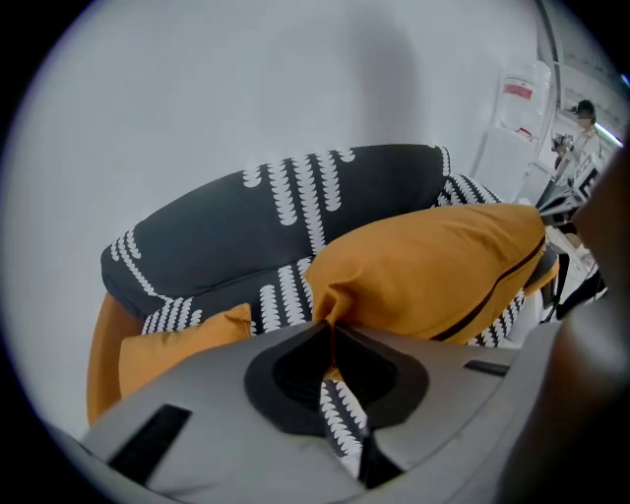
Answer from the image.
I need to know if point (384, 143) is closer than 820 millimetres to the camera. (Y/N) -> Y
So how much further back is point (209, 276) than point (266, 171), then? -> 54 millimetres, approximately.
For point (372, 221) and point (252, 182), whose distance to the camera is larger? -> Point (372, 221) is the more distant one.
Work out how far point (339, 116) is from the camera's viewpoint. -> The depth is 298 millimetres.
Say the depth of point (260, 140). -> I'd estimate 286 millimetres.
